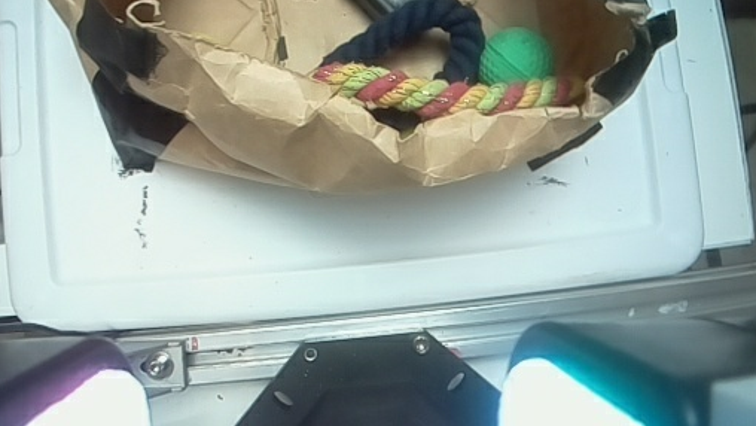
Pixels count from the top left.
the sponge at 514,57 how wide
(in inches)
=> Roughly 1.4 inches
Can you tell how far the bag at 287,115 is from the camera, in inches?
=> Roughly 6.8 inches
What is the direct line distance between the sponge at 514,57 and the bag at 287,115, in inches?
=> Roughly 5.7 inches
